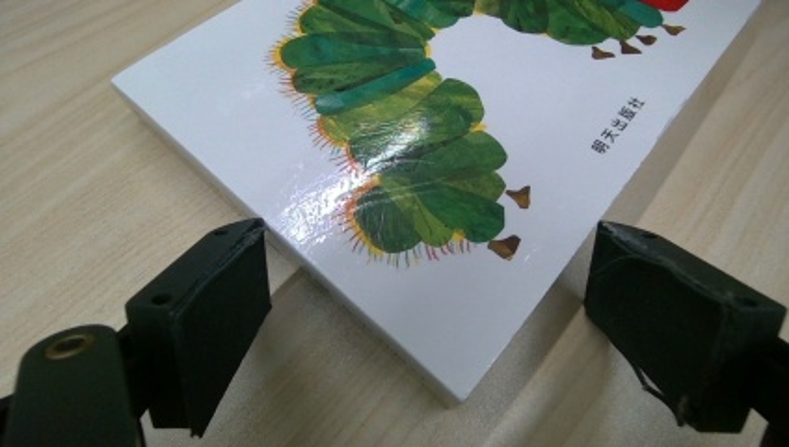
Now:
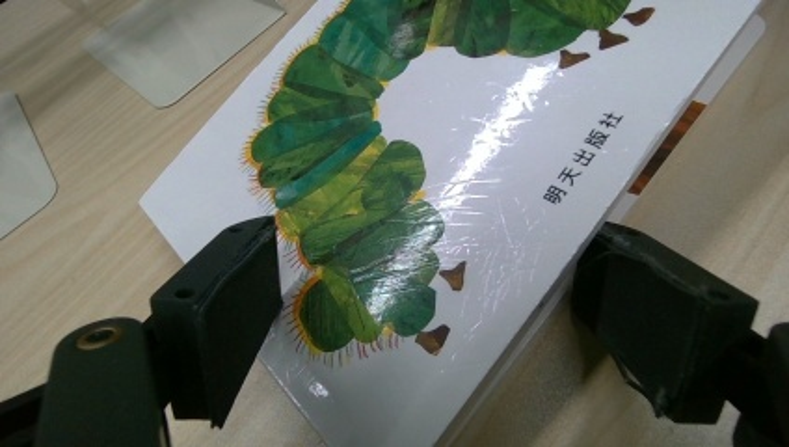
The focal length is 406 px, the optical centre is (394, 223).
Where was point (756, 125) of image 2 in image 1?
[714, 110]
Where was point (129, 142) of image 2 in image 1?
[37, 26]
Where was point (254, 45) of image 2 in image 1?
out of view
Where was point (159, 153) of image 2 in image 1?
[84, 47]
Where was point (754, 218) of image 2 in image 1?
[712, 188]
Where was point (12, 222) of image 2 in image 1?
out of view
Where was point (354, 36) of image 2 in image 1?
out of view
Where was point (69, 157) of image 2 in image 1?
out of view
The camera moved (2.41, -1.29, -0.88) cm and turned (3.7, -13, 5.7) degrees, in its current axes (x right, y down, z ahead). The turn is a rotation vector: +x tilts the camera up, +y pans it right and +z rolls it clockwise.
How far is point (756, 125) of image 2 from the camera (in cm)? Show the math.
Match in image 1: (714, 110)
Lens distortion: small
Without the rotation = (714, 110) rotated by (-3.7, 13, -5.7) degrees = (873, 71)
Parallax in x = 873 - 756 = 117 px
Pixels from centre = 873 - 394 = 479 px
Depth = (focal length × move right - pixels from centre × move ahead) / parallax = (406 × 2.41 - 479 × (-0.88)) / 117 = (978.46 - (-421.52)) / 117 = 1399.98 / 117 = 12.0 cm
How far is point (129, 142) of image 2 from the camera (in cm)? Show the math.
Match in image 1: (37, 26)
Lens distortion: small
Without the rotation = (37, 26) rotated by (-3.7, 13, -5.7) degrees = (168, 110)
Parallax in x = 168 - 129 = 39 px
Pixels from centre = 168 - 394 = -226 px
Depth = (focal length × move right - pixels from centre × move ahead) / parallax = (406 × 2.41 - (-226) × (-0.88)) / 39 = (978.46 - 198.88) / 39 = 779.58 / 39 = 20.0 cm
